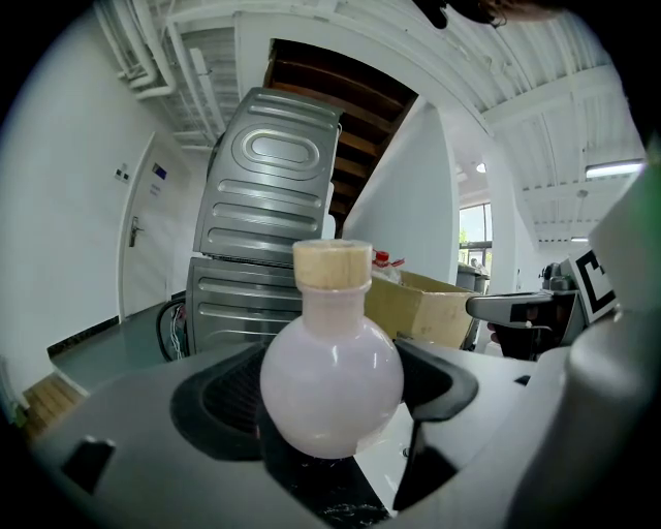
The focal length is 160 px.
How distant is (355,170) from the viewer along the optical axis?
61.35 inches

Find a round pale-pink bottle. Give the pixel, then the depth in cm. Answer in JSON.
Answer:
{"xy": [332, 367], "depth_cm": 6.5}

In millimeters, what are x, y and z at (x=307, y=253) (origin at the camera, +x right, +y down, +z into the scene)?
(-10, -5, 68)

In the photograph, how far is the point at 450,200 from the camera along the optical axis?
0.828 metres

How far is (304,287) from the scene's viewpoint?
0.072m

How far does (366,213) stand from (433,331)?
1.649m

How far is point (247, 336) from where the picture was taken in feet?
1.700

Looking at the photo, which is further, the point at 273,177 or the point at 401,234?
the point at 401,234

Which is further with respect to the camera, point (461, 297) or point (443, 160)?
point (443, 160)

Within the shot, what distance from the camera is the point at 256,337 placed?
53.0cm

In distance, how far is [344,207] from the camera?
203.8 cm

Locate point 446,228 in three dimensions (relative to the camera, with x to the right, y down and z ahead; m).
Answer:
(0.745, -0.235, 0.860)

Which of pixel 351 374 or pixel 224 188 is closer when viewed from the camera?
pixel 351 374

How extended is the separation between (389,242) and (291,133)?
116.9 cm

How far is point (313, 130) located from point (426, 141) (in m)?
1.085

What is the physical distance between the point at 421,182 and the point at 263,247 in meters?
1.256

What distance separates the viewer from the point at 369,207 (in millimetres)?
1797

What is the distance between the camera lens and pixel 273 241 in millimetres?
539
